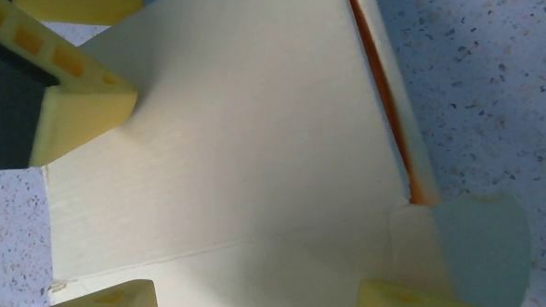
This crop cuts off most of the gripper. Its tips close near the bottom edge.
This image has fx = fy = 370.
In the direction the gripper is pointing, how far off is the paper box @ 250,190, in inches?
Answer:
1.3 in
